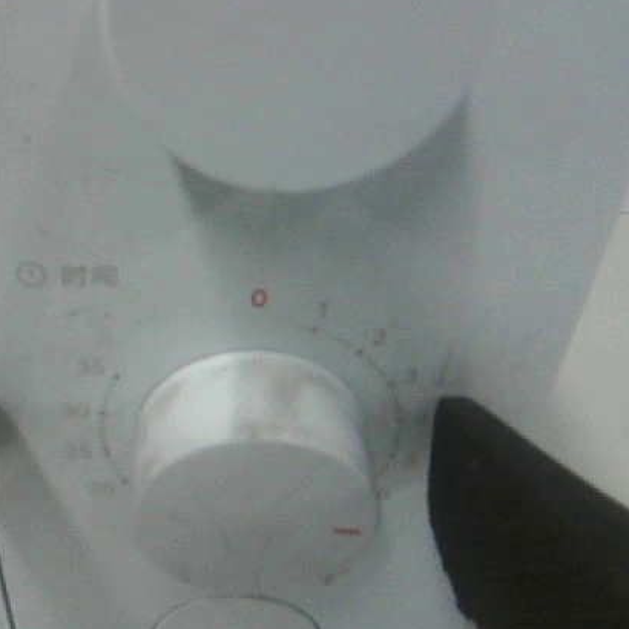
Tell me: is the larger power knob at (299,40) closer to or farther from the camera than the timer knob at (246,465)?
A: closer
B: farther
A
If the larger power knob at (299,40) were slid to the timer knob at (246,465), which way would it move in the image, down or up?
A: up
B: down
B
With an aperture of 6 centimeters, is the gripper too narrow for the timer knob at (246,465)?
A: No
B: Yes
A
